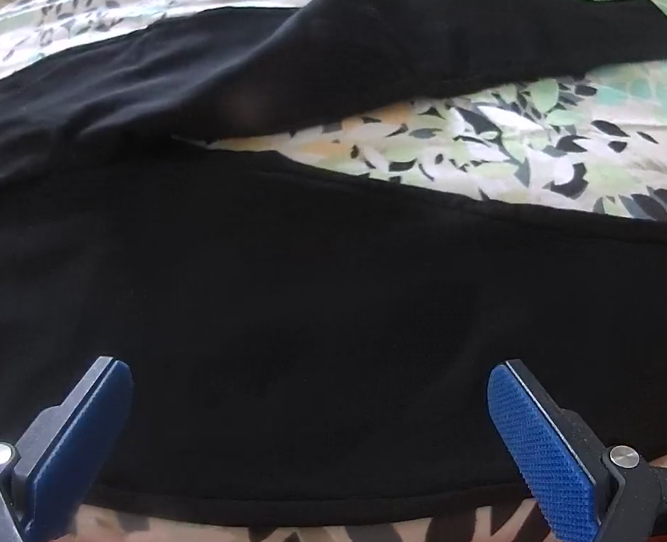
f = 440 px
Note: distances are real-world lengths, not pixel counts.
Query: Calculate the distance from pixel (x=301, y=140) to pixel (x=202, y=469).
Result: roughly 22.6 cm
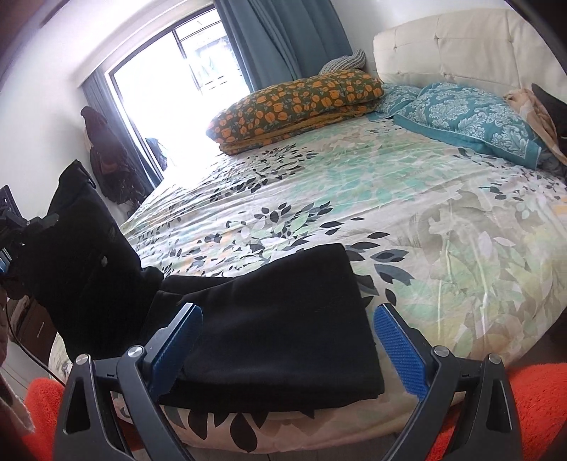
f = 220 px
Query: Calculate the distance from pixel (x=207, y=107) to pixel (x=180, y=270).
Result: roughly 277.5 cm
